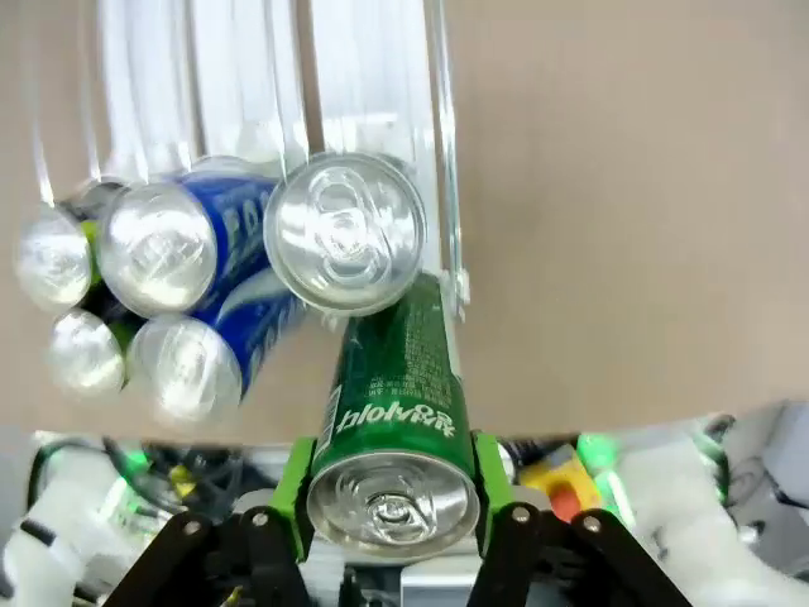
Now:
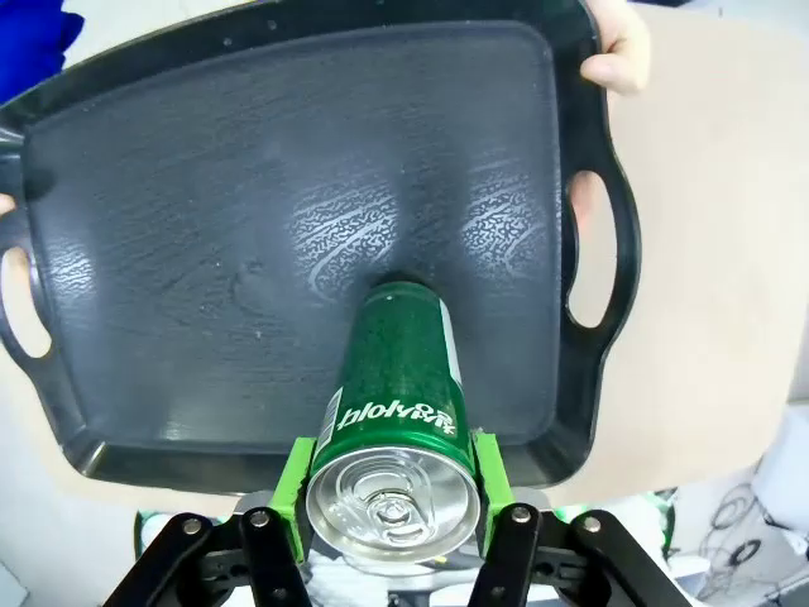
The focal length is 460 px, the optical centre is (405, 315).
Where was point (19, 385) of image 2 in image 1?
out of view
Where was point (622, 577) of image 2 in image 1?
on the gripper
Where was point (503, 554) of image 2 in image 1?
on the gripper
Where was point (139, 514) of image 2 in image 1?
[40, 448]
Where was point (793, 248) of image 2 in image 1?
out of view
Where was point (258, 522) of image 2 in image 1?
on the gripper
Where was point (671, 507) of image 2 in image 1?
[724, 456]
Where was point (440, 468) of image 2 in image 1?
moved
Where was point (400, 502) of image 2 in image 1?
moved
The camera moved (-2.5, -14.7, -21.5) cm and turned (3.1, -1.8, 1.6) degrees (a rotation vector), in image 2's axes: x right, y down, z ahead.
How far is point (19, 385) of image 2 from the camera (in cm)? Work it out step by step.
Match in image 1: out of view, so can't triangulate
Depth ~ 53.7 cm
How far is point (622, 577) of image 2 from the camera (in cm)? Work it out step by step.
Match in image 1: it moves with the camera, so can't triangulate
Depth ~ 7.5 cm
